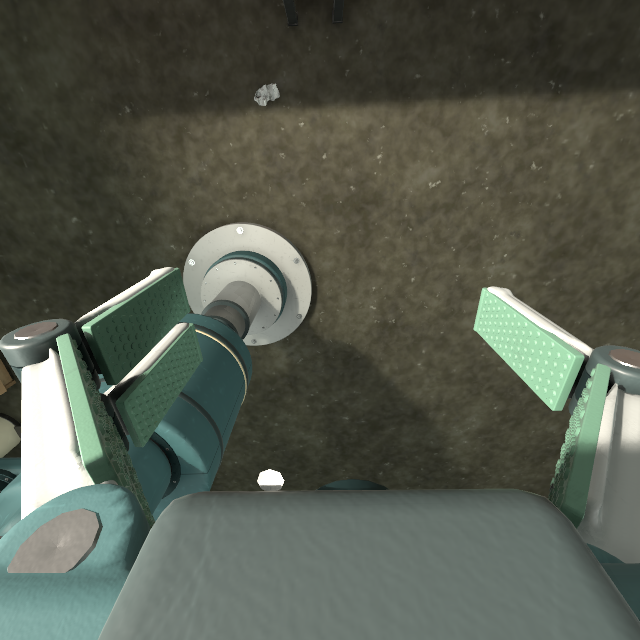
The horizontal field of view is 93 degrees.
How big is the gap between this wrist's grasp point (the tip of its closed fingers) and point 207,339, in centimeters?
55.9

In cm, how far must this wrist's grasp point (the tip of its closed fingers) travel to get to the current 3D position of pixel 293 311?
120.1

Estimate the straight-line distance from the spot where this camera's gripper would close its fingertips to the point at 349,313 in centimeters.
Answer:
125.2

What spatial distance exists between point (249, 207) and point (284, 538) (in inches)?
52.20

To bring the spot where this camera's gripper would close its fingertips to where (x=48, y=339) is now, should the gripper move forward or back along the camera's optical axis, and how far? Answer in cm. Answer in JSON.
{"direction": "back", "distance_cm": 7.9}

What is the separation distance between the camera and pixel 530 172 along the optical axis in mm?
1161

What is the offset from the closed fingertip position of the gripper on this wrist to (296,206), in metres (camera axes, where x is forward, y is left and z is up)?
(1.048, 0.102, 0.454)

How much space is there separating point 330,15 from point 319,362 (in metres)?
1.32

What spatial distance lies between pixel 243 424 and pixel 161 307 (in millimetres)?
1721

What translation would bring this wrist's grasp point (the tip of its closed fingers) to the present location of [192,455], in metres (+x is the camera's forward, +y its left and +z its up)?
(0.306, 0.210, -0.219)

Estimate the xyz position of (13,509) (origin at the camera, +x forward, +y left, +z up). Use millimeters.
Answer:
(363, 366, -227)

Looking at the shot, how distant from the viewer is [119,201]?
1.22 metres

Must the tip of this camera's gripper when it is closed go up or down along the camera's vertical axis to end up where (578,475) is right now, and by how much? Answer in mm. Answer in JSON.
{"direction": "down", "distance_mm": 38}

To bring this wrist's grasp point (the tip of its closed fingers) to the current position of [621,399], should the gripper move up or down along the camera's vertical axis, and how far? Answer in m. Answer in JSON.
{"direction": "down", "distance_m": 0.029}

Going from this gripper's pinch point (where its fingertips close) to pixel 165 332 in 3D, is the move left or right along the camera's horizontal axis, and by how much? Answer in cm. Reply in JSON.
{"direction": "left", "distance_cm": 8.4}

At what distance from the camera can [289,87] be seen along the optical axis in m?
1.06

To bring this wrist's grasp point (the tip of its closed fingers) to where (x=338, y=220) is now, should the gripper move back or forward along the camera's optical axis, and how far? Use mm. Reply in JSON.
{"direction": "forward", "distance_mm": 1069}

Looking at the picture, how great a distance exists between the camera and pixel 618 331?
4.729 ft

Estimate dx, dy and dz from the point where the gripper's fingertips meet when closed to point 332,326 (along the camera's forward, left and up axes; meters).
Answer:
(1.275, -0.052, -0.035)

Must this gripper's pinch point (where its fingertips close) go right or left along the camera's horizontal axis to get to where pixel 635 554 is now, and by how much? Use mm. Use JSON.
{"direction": "right", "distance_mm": 54}
